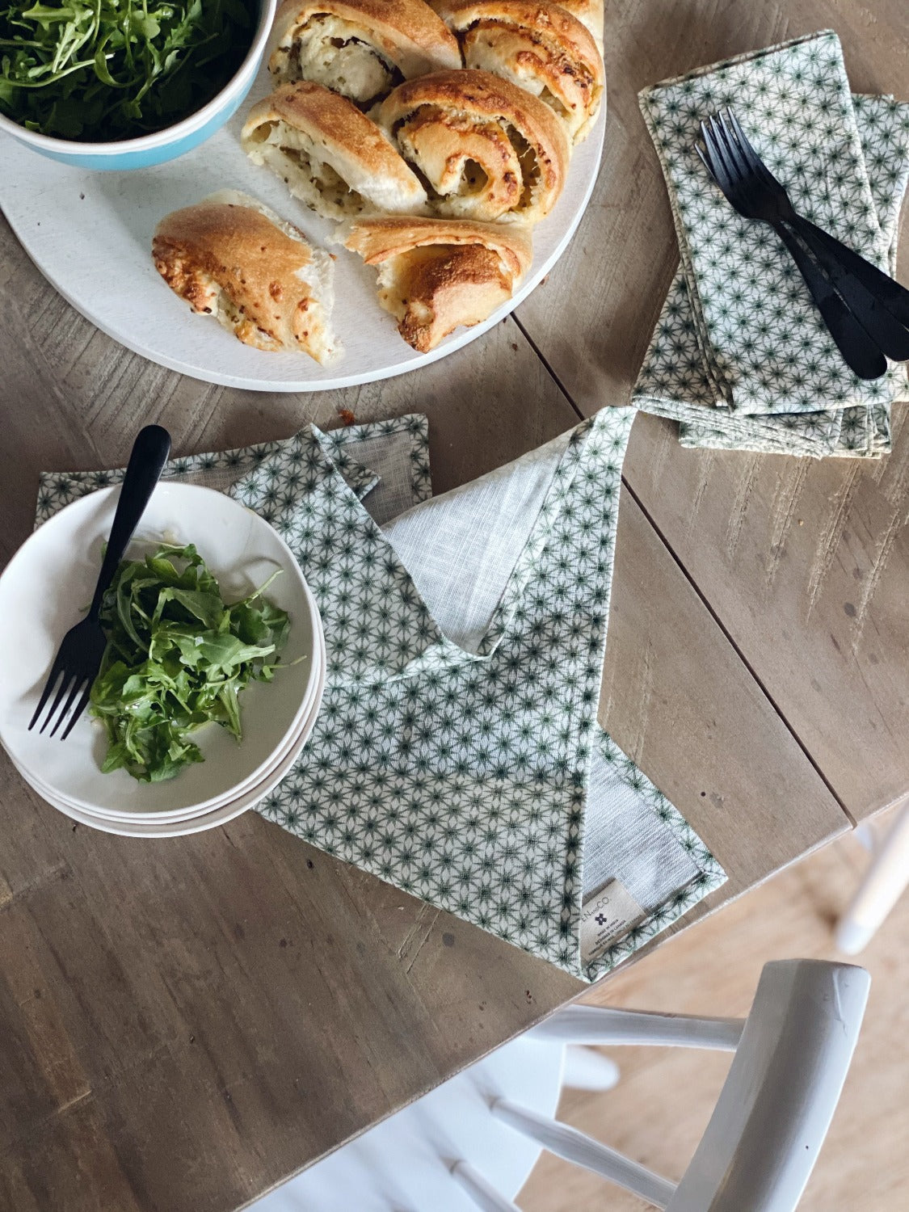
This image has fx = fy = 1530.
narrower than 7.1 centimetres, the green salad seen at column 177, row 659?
no
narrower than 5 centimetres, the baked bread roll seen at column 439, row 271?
no
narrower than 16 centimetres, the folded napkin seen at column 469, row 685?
no
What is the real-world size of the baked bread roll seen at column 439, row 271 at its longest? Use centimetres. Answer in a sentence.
It's 11.6 centimetres long.
